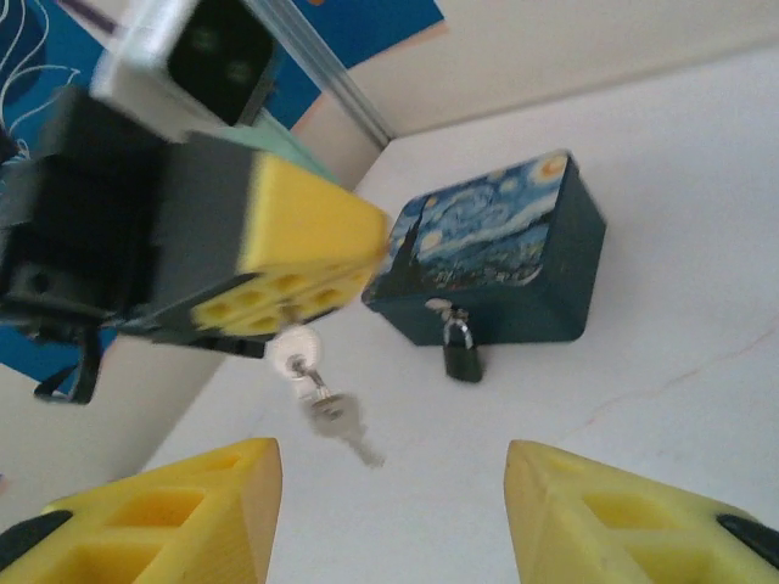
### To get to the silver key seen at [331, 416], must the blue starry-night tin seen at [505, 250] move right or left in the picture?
left

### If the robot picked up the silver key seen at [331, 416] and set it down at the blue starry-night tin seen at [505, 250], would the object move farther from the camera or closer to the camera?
farther

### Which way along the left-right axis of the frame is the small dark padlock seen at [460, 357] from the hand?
right

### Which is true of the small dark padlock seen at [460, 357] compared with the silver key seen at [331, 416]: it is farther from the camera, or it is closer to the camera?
farther

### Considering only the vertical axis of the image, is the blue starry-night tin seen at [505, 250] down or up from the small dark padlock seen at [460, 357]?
up

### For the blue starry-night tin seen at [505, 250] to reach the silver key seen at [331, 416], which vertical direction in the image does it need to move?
down

